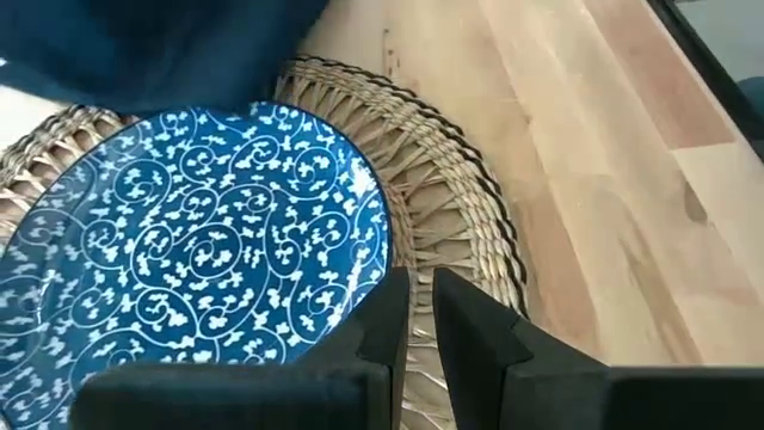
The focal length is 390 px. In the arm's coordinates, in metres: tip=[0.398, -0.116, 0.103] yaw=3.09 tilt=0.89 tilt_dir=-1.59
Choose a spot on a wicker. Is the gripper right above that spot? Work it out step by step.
Wicker: pixel (455, 232)
Going straight down, the gripper lands at: (414, 359)
Gap right in the image ≈ 0.027 m
Gap up in the image ≈ 0.073 m
Image right, in the arm's axes = (cos(yaw), sin(yaw)) = (cos(3.09), sin(3.09)) = (-0.999, 0.052)
Image up, in the arm's axes = (-sin(yaw), cos(yaw)) = (-0.052, -0.999)
Move = gap right · image right + gap up · image up = 0.027 · (-0.999, 0.052) + 0.073 · (-0.052, -0.999) = (-0.031, -0.072) m
Target = tip + move = (0.398, -0.116) + (-0.031, -0.072) = (0.367, -0.188) m
Distance to move = √((-0.031)² + (-0.072)²) = 0.078 m
Lined up (within 0.02 m)? 0.078 ≥ 0.02, so no
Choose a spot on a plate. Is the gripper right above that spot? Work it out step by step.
Plate: pixel (197, 252)
Going straight down, the gripper lands at: (414, 359)
Gap right in the image ≈ -0.122 m
Gap up in the image ≈ 0.057 m
Image right, in the arm's axes = (cos(yaw), sin(yaw)) = (cos(3.09), sin(3.09)) = (-0.999, 0.052)
Image up, in the arm's axes = (-sin(yaw), cos(yaw)) = (-0.052, -0.999)
Move = gap right · image right + gap up · image up = -0.122 · (-0.999, 0.052) + 0.057 · (-0.052, -0.999) = (0.119, -0.063) m
Target = tip + move = (0.398, -0.116) + (0.119, -0.063) = (0.517, -0.179) m
Distance to move = √(0.119² + (-0.063)²) = 0.135 m
Lined up (within 0.02 m)? 0.135 ≥ 0.02, so no
